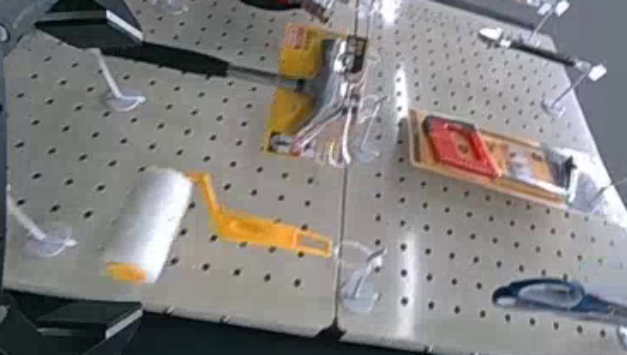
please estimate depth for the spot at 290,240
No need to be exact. 28 centimetres.
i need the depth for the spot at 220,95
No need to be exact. 45 centimetres.
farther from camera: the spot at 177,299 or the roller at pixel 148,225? The spot at 177,299.
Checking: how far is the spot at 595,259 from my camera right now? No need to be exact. 46 centimetres.
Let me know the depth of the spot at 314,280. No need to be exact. 37 centimetres.
